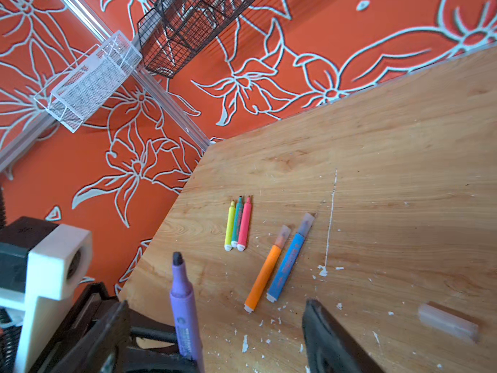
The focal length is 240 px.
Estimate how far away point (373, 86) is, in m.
0.477
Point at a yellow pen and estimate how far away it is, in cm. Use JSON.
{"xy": [230, 214], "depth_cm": 52.1}
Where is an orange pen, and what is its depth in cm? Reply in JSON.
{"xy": [269, 265], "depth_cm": 36.8}
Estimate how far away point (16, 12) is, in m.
0.649
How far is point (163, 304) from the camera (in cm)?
51.2
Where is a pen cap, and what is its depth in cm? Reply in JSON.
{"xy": [307, 220], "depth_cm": 37.5}
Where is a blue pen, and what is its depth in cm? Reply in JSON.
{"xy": [293, 251], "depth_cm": 35.4}
